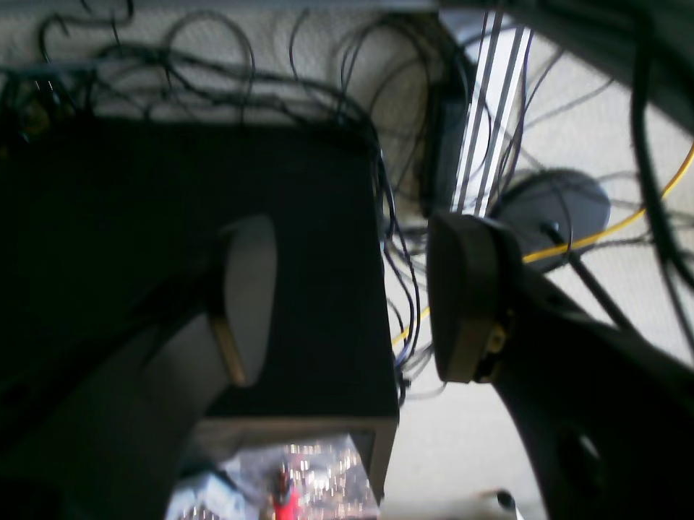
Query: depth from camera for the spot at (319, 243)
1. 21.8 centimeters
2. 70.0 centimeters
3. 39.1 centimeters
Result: 3
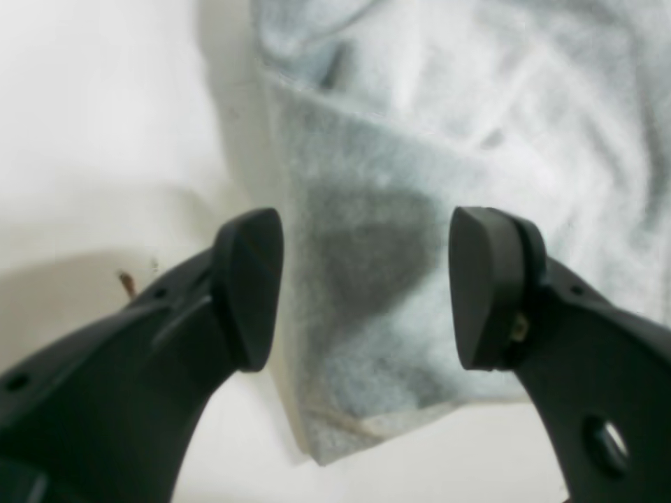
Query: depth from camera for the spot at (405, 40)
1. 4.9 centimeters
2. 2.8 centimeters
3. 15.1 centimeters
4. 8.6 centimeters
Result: 3
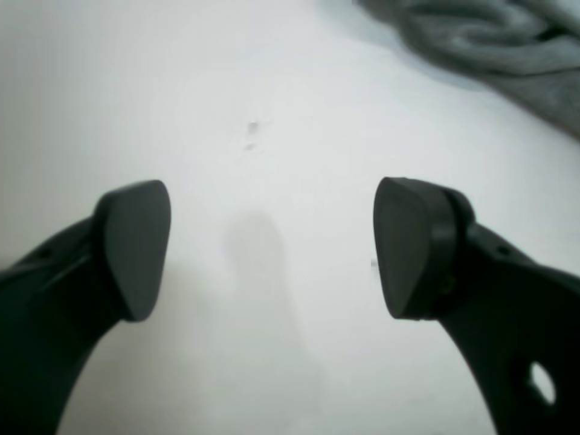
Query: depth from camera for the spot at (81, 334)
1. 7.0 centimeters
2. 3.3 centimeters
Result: 1
